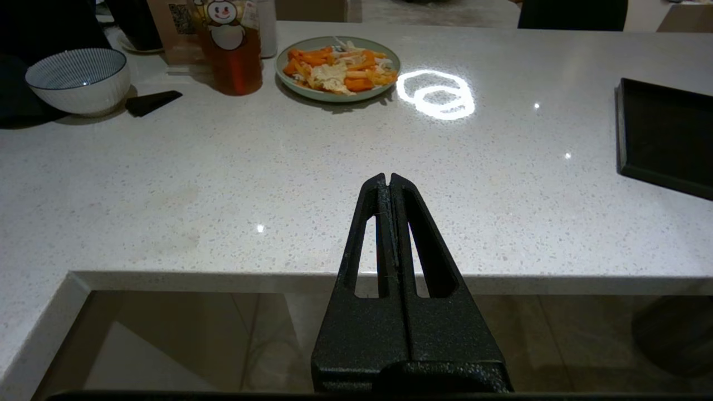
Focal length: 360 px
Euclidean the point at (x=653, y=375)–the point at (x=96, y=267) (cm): 149.3
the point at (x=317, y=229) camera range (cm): 37.1
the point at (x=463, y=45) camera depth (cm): 70.2
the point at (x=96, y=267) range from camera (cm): 33.4
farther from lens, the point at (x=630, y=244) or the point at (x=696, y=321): point at (x=696, y=321)
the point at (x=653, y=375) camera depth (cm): 112.8
